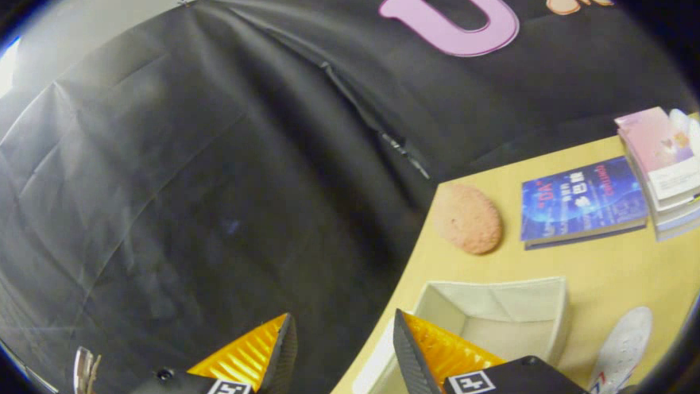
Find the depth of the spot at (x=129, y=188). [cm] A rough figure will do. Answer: I'd estimate 46 centimeters.
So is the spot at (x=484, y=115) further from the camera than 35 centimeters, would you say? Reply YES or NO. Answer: YES.
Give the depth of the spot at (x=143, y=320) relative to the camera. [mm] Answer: 396 millimeters from the camera.
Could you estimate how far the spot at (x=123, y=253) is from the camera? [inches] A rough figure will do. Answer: Roughly 17 inches from the viewpoint.
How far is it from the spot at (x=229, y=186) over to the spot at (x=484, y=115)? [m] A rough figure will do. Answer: 0.74 meters or so.
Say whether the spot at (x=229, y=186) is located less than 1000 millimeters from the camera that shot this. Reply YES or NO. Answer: YES.
